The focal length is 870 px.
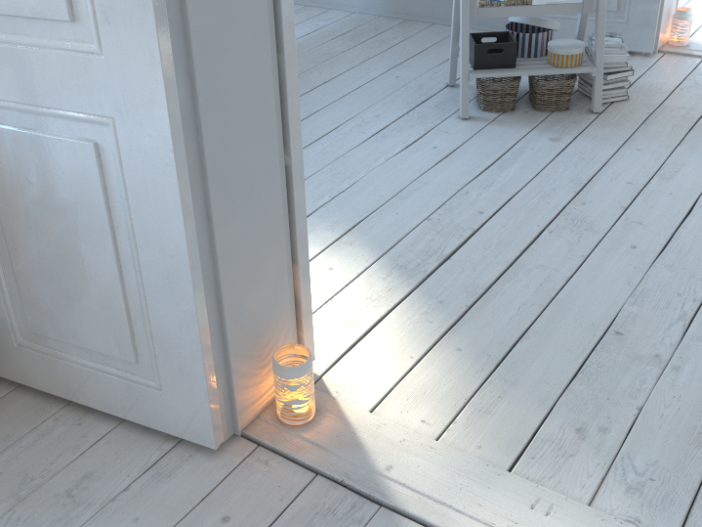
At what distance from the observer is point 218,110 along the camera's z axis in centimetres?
157

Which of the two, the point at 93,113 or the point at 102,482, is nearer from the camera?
the point at 93,113

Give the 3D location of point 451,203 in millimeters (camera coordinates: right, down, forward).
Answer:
(327, -195, 2844)

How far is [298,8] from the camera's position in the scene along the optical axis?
494 cm

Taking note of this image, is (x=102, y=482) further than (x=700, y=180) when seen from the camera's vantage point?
No

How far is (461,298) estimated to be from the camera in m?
2.38

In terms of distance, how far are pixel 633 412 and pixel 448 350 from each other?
1.48 feet

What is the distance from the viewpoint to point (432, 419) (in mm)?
1971

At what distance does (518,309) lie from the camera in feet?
7.65

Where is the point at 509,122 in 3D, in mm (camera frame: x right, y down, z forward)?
(616, -550, 3405)

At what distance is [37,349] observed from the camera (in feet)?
6.47

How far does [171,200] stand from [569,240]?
4.78 ft

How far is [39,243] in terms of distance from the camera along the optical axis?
5.84 feet

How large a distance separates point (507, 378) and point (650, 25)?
8.14 ft

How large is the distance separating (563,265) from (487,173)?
0.62 meters

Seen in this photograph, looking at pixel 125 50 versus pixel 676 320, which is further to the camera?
pixel 676 320

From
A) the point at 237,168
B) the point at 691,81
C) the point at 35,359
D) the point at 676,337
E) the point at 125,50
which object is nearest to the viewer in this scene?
the point at 125,50

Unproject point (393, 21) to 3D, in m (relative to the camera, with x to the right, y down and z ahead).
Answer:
(0.23, -1.31, 4.65)

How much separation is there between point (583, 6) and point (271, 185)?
82.5 inches

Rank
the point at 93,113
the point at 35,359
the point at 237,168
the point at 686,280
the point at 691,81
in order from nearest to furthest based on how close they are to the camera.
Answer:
the point at 93,113
the point at 237,168
the point at 35,359
the point at 686,280
the point at 691,81

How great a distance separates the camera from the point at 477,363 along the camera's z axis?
7.01ft

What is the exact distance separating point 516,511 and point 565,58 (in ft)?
7.06

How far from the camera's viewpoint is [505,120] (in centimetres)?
342
